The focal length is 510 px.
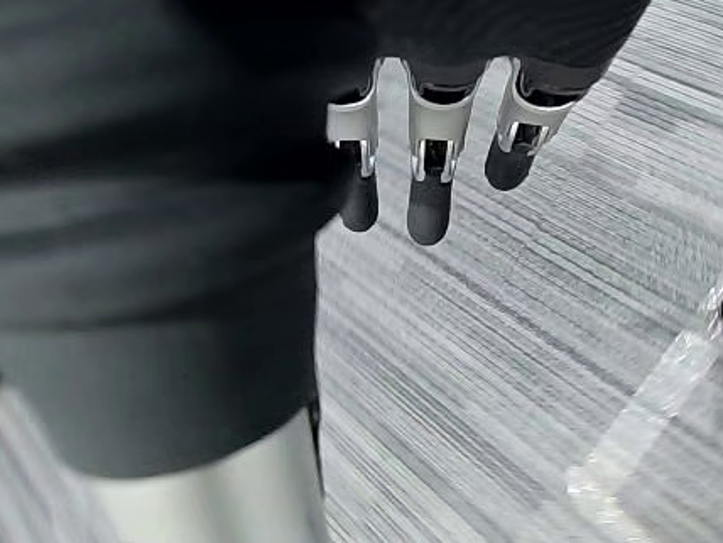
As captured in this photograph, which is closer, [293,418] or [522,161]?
[293,418]

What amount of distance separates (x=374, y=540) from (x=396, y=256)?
1.185ft

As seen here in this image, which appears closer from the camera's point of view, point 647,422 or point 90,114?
point 90,114

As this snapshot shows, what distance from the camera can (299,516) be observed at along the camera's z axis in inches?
2.69

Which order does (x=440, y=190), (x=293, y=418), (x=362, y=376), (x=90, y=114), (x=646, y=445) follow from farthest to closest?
(x=362, y=376) > (x=646, y=445) > (x=440, y=190) > (x=293, y=418) > (x=90, y=114)

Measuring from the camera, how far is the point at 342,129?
13.3cm

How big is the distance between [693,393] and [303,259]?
51.9 cm

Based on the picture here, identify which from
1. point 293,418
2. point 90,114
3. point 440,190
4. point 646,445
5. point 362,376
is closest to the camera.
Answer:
point 90,114

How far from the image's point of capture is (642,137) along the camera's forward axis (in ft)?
1.62

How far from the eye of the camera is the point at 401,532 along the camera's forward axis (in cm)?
63.3

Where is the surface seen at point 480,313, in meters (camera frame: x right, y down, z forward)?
(0.139, 0.049, 0.586)

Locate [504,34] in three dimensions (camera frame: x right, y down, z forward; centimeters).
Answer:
(2.3, -3.8, 7.8)

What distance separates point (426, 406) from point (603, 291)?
25.0 centimetres

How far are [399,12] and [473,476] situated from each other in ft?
1.94

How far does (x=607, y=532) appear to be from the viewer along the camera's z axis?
49.6 cm

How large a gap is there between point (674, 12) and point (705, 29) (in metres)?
0.04

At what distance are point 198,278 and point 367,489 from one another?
2.208ft

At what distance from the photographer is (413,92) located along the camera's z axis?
129 millimetres

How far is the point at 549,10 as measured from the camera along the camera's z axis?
7.4 centimetres

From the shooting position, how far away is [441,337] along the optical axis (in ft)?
2.01

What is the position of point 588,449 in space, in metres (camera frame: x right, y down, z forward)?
(0.231, 0.180, 0.509)

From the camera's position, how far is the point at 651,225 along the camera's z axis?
0.48 meters
